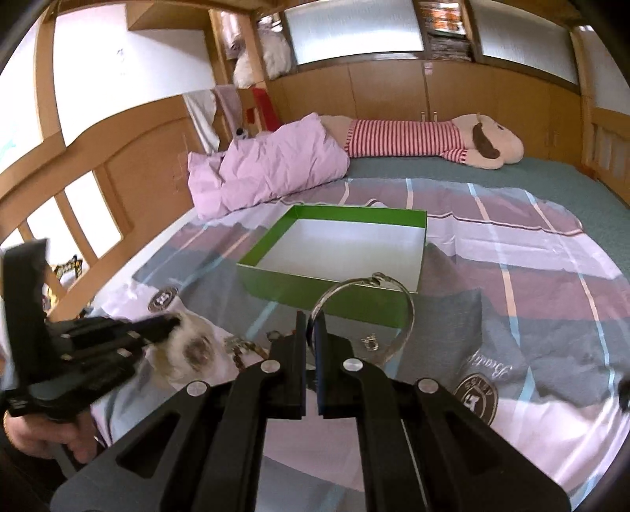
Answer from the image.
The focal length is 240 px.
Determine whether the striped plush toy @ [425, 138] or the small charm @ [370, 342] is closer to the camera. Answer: small charm
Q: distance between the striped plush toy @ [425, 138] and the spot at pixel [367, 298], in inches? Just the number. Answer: 34.6
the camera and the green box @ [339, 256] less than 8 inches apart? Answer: No
